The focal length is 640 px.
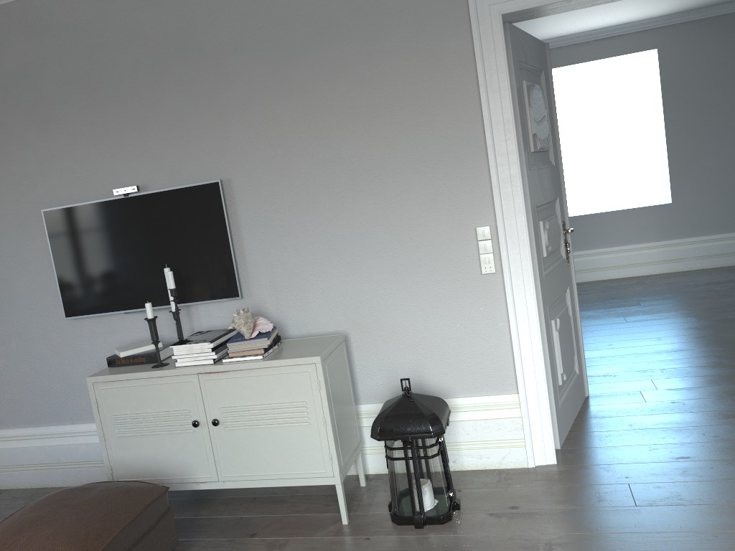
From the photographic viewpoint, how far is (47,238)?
11.3ft

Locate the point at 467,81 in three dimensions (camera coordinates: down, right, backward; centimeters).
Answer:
(-85, 45, -285)

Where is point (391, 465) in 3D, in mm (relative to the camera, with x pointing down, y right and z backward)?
(816, 101, -2678)

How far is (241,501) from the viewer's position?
10.3ft

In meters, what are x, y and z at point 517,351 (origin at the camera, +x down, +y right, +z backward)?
(0.37, 0.69, -2.95)

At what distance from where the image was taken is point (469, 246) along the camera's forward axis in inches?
117

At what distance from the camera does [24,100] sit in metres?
3.38

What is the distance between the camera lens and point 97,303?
3427mm

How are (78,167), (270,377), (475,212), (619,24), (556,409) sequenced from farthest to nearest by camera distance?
(619,24)
(78,167)
(556,409)
(475,212)
(270,377)

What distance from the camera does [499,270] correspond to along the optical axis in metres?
2.95

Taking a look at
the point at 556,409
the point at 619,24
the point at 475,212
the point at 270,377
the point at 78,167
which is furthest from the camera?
the point at 619,24

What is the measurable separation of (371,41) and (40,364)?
2560 mm

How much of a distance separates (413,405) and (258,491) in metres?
1.09

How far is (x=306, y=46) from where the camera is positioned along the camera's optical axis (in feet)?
9.82

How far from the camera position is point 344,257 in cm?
311

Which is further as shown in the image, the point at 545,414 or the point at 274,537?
the point at 545,414

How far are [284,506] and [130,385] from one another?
0.91 meters

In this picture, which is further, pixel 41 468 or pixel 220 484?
pixel 41 468

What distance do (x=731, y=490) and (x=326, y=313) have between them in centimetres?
190

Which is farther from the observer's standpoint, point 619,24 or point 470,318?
point 619,24

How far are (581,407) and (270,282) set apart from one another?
191 centimetres

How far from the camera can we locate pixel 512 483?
289cm

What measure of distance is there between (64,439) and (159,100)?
6.54 ft
